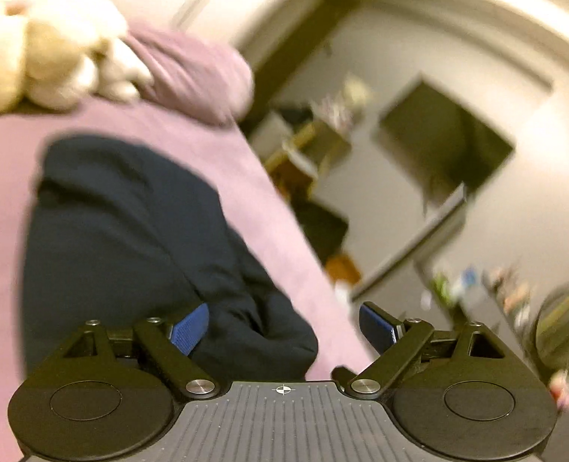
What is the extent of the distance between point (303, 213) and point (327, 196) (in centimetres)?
35.7

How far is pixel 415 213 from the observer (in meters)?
1.734

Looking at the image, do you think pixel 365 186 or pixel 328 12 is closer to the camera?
pixel 365 186

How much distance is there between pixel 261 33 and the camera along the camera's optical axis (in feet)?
9.741

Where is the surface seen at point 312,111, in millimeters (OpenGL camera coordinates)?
(255, 1107, -2404)

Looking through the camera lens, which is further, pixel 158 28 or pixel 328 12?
pixel 328 12

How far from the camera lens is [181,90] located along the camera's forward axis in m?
0.691

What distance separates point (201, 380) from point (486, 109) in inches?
86.13

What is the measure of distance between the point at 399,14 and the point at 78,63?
9.520 feet

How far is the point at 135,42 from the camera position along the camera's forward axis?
0.568 meters

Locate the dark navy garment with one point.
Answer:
(131, 245)

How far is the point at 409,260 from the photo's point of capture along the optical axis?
1.421m

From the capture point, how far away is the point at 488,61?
1406 mm

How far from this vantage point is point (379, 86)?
2.042 m

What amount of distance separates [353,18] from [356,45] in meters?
0.497

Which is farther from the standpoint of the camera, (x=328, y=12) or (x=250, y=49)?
(x=250, y=49)

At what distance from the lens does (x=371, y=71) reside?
211.9 centimetres

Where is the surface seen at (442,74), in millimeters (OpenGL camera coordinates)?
(1231, 1236, -1671)
